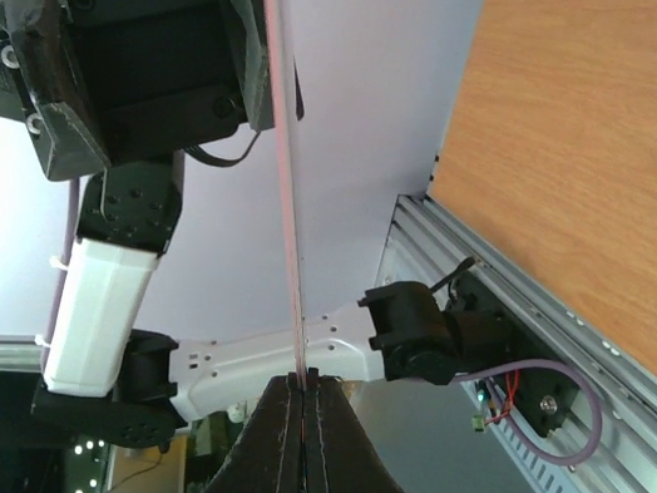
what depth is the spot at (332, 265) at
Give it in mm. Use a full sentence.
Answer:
Looking through the camera, the spot at (332, 265) is about 815 millimetres away.
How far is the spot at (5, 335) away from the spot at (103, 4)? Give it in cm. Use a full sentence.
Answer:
A string stretched from the spot at (5, 335) to the spot at (103, 4) would measure 71.8 centimetres.
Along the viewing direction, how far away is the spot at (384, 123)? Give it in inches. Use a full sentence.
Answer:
From where the picture was taken, the spot at (384, 123) is about 28.1 inches away.
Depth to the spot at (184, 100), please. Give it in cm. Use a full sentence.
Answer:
Looking through the camera, the spot at (184, 100) is about 17.7 centimetres away.
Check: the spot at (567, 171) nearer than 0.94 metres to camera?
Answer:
yes
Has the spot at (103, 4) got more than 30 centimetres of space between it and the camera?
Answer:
no
